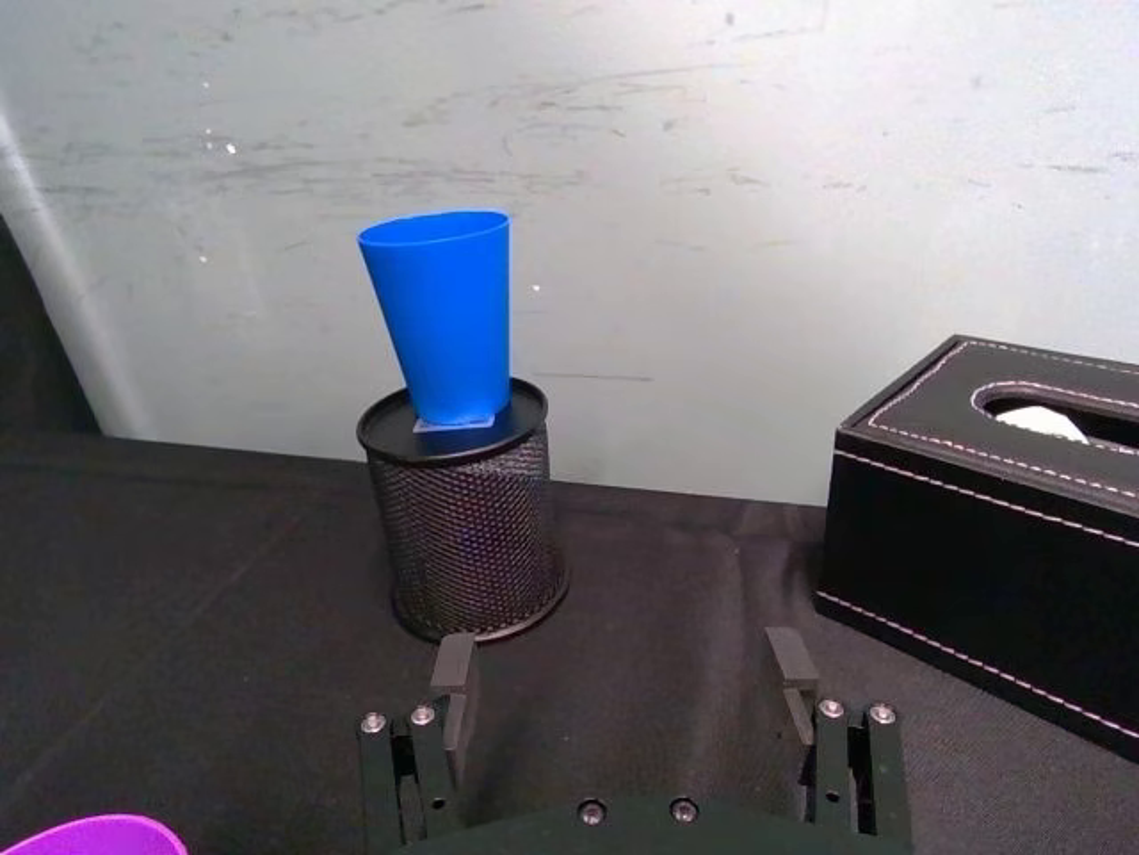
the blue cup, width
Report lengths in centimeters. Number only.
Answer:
5.1
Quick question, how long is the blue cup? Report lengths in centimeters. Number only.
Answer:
9.7
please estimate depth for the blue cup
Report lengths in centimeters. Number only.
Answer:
26.9
